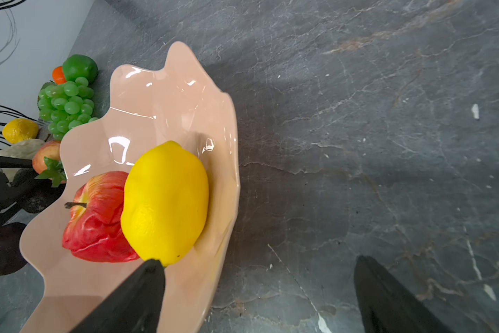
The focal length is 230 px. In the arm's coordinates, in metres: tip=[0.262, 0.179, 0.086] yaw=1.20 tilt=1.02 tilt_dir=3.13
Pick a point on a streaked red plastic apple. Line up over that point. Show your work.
Streaked red plastic apple: pixel (95, 240)
Going straight down, the gripper lands at: (315, 264)
Gap right in the image ~ -0.150 m
Gap up in the image ~ 0.016 m
Image right, in the arm's axes = (cos(yaw), sin(yaw)) = (cos(1.20), sin(1.20)) = (0.362, 0.932)
Image up, in the arm's axes = (-sin(yaw), cos(yaw)) = (-0.932, 0.362)
Move = gap right * image right + gap up * image up = -0.150 * (0.362, 0.932) + 0.016 * (-0.932, 0.362) = (-0.069, -0.134) m
Target = tip + move = (0.262, 0.179) + (-0.069, -0.134) = (0.193, 0.045) m
Length of the move = sqrt((-0.069)**2 + (-0.134)**2) = 0.151 m
Lined up before the move (within 0.02 m)? 0.151 >= 0.02, so no
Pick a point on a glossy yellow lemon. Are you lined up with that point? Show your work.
Glossy yellow lemon: pixel (166, 191)
Going straight down, the gripper lands at: (315, 264)
Gap right in the image ~ -0.084 m
Gap up in the image ~ 0.045 m
Image right, in the arm's axes = (cos(yaw), sin(yaw)) = (cos(1.20), sin(1.20)) = (0.362, 0.932)
Image up, in the arm's axes = (-sin(yaw), cos(yaw)) = (-0.932, 0.362)
Move = gap right * image right + gap up * image up = -0.084 * (0.362, 0.932) + 0.045 * (-0.932, 0.362) = (-0.072, -0.062) m
Target = tip + move = (0.262, 0.179) + (-0.072, -0.062) = (0.190, 0.117) m
Length of the move = sqrt((-0.072)**2 + (-0.062)**2) = 0.095 m
Lined up (within 0.02 m)? 0.095 >= 0.02, so no
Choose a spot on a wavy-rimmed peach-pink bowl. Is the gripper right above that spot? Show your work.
Wavy-rimmed peach-pink bowl: pixel (166, 104)
Going straight down, the gripper lands at: (315, 264)
Gap right in the image ~ -0.129 m
Gap up in the image ~ 0.140 m
Image right, in the arm's axes = (cos(yaw), sin(yaw)) = (cos(1.20), sin(1.20)) = (0.362, 0.932)
Image up, in the arm's axes = (-sin(yaw), cos(yaw)) = (-0.932, 0.362)
Move = gap right * image right + gap up * image up = -0.129 * (0.362, 0.932) + 0.140 * (-0.932, 0.362) = (-0.177, -0.070) m
Target = tip + move = (0.262, 0.179) + (-0.177, -0.070) = (0.085, 0.109) m
Length of the move = sqrt((-0.177)**2 + (-0.070)**2) = 0.190 m
Lined up (within 0.02 m)? 0.190 >= 0.02, so no
